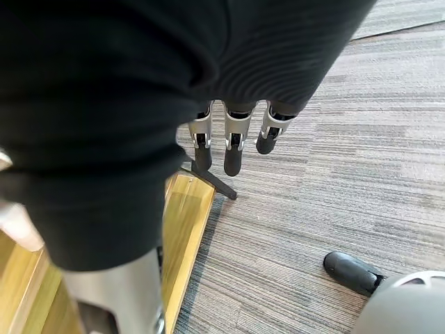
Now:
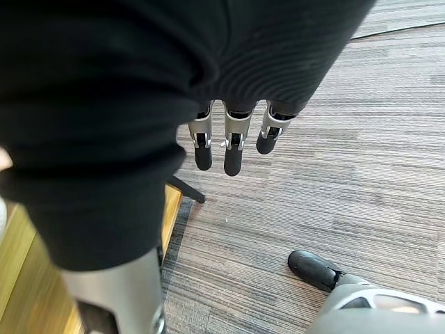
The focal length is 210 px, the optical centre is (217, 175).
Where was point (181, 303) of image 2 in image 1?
[212, 296]
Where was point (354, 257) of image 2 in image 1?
[398, 261]
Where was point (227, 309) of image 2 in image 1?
[258, 306]
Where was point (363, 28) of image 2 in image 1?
[413, 18]
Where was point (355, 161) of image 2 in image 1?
[402, 159]
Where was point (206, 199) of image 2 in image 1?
[238, 196]
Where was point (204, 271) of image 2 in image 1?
[234, 267]
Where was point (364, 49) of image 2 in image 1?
[415, 40]
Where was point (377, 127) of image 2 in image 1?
[428, 123]
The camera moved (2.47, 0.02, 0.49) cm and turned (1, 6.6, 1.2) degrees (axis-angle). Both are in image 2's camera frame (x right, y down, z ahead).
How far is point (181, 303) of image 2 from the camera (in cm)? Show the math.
Match in image 1: (212, 296)
Lens distortion: small
Corrected for the turn = (212, 296) rotated by (-1, -6.6, -1.2) degrees = (190, 302)
Parallax in x = 190 - 181 = 9 px, too small to triangulate
Estimated depth: about 58.6 cm
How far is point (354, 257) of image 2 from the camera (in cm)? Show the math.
Match in image 1: (398, 261)
Lens distortion: small
Corrected for the turn = (398, 261) rotated by (-1, -6.6, -1.2) degrees = (362, 254)
Parallax in x = 362 - 354 = 8 px, too small to triangulate
Estimated depth: about 47.9 cm
